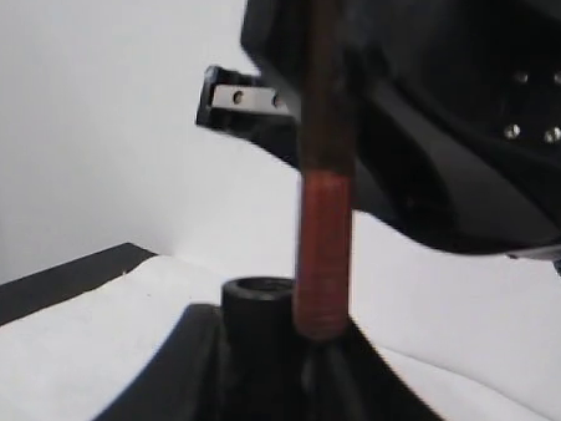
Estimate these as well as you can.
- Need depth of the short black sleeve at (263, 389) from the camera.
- 10.5 centimeters
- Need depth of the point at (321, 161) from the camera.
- 9.3 centimeters
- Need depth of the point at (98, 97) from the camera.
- 84.2 centimeters
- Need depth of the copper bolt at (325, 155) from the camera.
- 9.3 centimeters
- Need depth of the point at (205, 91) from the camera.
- 19.2 centimeters
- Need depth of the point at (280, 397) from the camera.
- 10.5 centimeters
